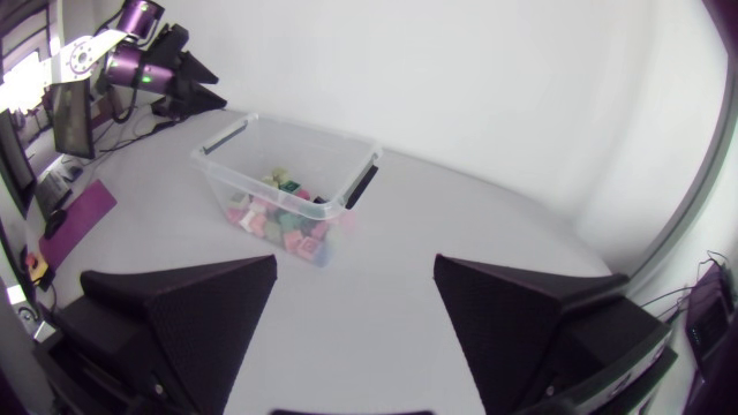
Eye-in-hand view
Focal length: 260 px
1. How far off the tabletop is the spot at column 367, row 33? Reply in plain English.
Relative to the tabletop, the height of the spot at column 367, row 33 is 31.8 cm.
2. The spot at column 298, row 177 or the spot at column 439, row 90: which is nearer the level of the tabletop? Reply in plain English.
The one that's lower is the spot at column 298, row 177.
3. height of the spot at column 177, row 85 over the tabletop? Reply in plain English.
Relative to the tabletop, the height of the spot at column 177, row 85 is 29.4 cm.
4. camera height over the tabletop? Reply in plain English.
The lens's height over the tabletop is 39.0 cm.
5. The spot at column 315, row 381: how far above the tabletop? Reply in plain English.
Measured up from the tabletop, the spot at column 315, row 381 is at 0.0 cm.
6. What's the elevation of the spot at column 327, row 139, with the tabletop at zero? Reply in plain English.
The spot at column 327, row 139 is 15.6 cm above the tabletop.
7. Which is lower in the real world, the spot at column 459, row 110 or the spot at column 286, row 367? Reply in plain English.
Of the spot at column 459, row 110 and the spot at column 286, row 367, the spot at column 286, row 367 is lower.
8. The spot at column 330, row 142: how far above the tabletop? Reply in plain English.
The spot at column 330, row 142 is 15.2 cm above the tabletop.
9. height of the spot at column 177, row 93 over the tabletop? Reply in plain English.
Measured up from the tabletop, the spot at column 177, row 93 is at 28.1 cm.
